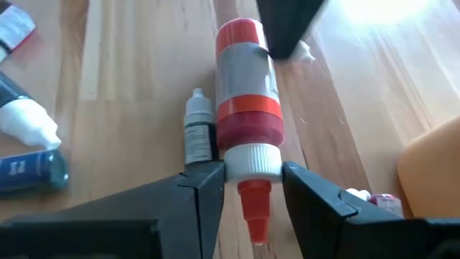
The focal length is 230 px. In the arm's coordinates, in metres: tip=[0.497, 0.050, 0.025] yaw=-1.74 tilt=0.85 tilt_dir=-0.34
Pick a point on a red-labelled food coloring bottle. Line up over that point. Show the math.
Red-labelled food coloring bottle: pixel (249, 116)
Spot straight below the gripper: (256, 169)
Gap right in the picture ≈ -0.007 m
Gap up in the picture ≈ 0.018 m
Picture right, in the arm's axes = (cos(yaw), sin(yaw)) = (cos(-1.74), sin(-1.74)) = (-0.168, -0.986)
Picture up, in the arm's axes = (-sin(yaw), cos(yaw)) = (0.986, -0.168)
Move = gap right × picture right + gap up × picture up = -0.007 × (-0.168, -0.986) + 0.018 × (0.986, -0.168) = (0.019, 0.004) m
Goal = tip + move = (0.497, 0.050) + (0.019, 0.004) = (0.516, 0.054) m
Distance to move = √(0.019² + 0.004²) = 0.019 m
Lined up before the move (within 0.02 m)? 0.019 < 0.02, so yes
